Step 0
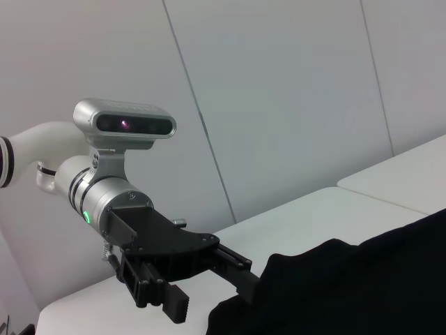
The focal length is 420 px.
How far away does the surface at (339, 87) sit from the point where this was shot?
approx. 88.1 centimetres
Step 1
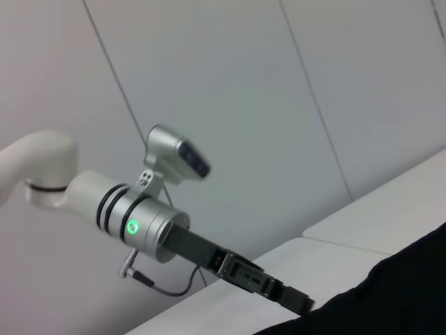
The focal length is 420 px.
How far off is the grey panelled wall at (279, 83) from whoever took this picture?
approx. 90.1 centimetres
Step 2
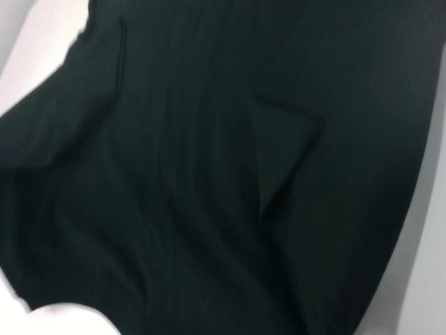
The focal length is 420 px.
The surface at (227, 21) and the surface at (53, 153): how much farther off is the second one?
approx. 12.6 centimetres
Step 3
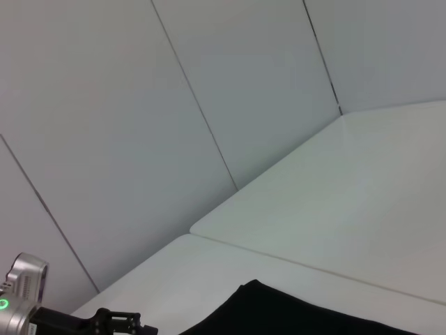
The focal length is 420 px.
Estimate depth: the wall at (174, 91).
approx. 92.1 centimetres
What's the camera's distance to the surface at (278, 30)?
approx. 104.4 centimetres
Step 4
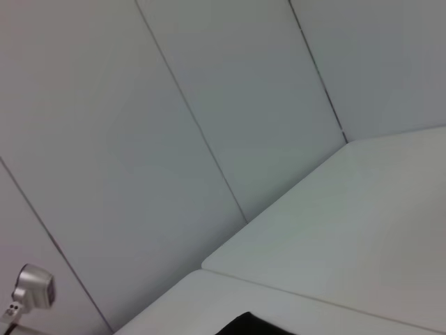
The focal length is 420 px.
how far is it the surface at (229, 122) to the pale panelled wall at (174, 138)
approx. 14.7 centimetres
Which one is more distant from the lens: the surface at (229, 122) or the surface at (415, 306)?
the surface at (229, 122)
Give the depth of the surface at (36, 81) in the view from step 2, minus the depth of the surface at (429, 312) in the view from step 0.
21.6 centimetres
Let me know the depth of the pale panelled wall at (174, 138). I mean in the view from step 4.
approx. 93.4 centimetres
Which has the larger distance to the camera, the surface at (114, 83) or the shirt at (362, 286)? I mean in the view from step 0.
the surface at (114, 83)
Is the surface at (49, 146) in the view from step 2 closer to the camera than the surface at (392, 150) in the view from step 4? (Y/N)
Y
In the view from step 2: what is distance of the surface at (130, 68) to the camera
approx. 45.6 centimetres
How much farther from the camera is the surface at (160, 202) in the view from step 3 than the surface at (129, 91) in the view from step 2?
48.3 centimetres
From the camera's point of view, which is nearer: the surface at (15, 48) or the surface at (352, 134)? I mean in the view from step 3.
the surface at (15, 48)
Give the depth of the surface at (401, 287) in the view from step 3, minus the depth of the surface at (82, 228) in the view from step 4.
-35.4 centimetres
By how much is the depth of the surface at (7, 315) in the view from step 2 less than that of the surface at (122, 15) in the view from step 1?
28.9 centimetres
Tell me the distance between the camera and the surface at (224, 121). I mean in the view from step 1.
approx. 86.5 centimetres
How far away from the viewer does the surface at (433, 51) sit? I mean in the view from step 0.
approx. 91.4 centimetres
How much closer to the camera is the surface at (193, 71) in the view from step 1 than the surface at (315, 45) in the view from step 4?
24.6 centimetres
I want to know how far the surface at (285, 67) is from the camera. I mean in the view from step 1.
approx. 90.5 centimetres
